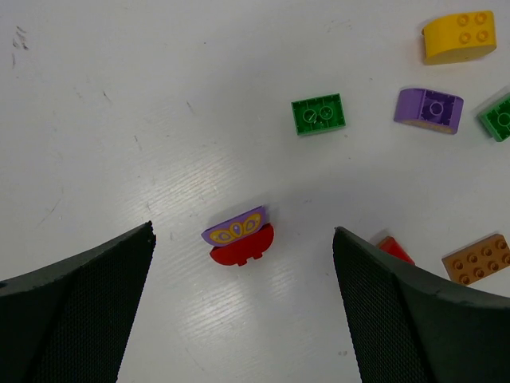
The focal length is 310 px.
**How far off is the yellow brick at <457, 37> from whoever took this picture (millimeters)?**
Looks like 281 mm.

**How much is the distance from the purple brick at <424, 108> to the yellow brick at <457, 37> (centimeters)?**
Looks like 6.5 cm.

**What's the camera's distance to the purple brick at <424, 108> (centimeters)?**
The purple brick at <424, 108> sits about 29.8 cm away.

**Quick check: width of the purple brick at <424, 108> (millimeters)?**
Around 35 mm across.

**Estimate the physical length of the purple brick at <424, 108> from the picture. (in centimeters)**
Best guess, 5.9 cm.

